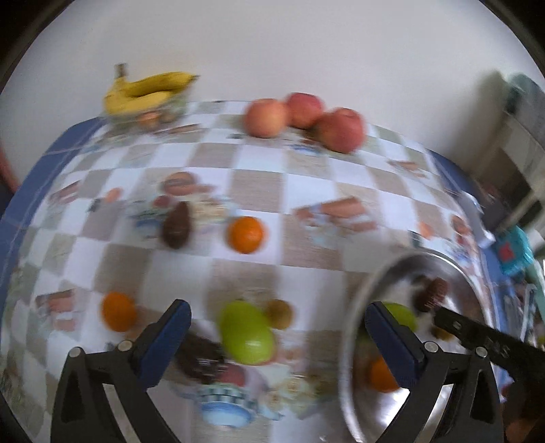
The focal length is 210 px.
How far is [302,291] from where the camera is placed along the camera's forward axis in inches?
7.51

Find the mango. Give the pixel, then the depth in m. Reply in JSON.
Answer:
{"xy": [245, 333], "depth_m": 0.133}

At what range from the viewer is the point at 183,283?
0.180 metres

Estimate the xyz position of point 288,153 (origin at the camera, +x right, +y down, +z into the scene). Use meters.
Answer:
(0.019, -0.127, 0.289)

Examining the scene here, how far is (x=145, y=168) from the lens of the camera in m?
0.248

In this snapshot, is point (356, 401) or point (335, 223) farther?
point (335, 223)

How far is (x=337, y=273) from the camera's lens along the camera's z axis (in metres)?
0.204

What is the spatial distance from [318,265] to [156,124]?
37.6 centimetres

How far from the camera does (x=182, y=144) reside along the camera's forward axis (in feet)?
0.921

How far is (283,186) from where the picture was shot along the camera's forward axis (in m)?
0.250

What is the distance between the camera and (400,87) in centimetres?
31.1

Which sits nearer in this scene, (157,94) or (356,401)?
(356,401)

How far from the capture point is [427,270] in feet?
0.662

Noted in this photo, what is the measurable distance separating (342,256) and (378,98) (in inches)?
15.47

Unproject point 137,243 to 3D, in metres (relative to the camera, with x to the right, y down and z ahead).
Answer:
(-0.151, 0.004, 0.193)

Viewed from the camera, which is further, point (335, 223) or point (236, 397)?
point (335, 223)

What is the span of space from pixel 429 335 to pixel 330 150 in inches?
12.09

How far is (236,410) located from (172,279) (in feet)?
0.434
